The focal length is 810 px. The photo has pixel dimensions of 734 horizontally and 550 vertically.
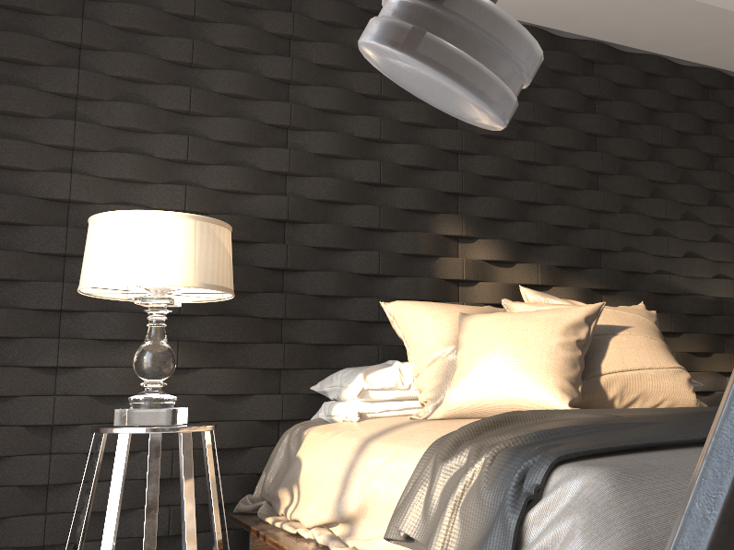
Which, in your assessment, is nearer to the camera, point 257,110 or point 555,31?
point 257,110

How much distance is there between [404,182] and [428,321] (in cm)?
88

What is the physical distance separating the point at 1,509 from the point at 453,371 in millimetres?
1566

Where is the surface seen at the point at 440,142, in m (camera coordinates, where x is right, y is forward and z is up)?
(0.33, 3.67, 0.60)

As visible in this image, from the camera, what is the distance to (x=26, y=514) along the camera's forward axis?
9.57 feet

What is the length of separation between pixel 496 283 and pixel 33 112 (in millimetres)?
1972

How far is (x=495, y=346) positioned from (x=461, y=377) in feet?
0.47

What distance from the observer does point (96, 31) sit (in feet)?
10.4

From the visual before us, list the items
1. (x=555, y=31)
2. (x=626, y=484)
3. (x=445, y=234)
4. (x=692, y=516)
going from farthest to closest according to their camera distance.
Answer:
(x=555, y=31), (x=445, y=234), (x=626, y=484), (x=692, y=516)

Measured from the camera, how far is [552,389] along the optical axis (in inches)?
92.9

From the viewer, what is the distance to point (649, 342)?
8.83 feet

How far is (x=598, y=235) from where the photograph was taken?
3902mm

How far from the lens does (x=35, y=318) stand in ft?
9.85

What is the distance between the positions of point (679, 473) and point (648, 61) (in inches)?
130

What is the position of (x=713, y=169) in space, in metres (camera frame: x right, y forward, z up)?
(1.91, 4.30, 0.58)

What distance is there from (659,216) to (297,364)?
2.06 m

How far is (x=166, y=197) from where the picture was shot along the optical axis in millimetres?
3197

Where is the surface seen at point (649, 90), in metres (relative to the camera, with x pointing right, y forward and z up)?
(1.50, 4.16, 0.98)

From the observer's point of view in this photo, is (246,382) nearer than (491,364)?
No

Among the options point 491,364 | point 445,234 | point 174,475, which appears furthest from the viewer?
point 445,234

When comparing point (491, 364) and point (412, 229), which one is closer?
point (491, 364)

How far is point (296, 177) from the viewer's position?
11.2ft

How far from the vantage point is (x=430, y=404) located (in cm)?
268
